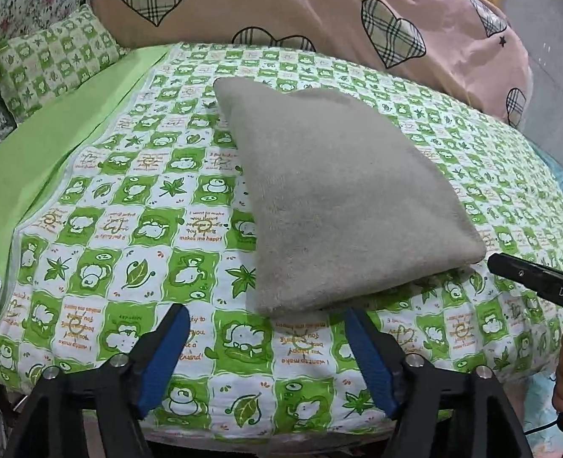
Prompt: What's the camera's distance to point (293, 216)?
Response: 18.6 cm

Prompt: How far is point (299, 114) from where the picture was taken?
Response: 28.1 cm

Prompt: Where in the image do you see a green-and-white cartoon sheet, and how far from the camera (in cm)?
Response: (111, 225), 20.9 cm

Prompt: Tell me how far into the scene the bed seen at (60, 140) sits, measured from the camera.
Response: 27.4 cm

